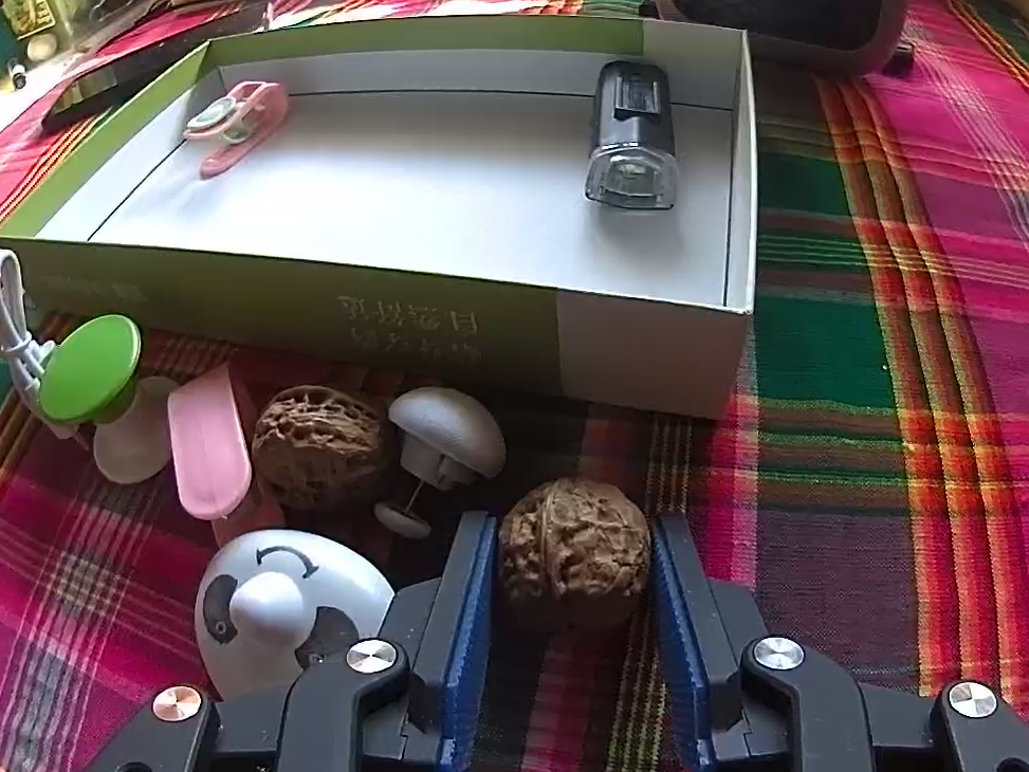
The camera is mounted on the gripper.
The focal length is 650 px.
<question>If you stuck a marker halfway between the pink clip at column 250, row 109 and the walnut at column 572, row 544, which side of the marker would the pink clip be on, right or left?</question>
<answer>left</answer>
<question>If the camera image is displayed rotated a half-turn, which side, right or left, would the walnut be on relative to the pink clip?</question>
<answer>left</answer>
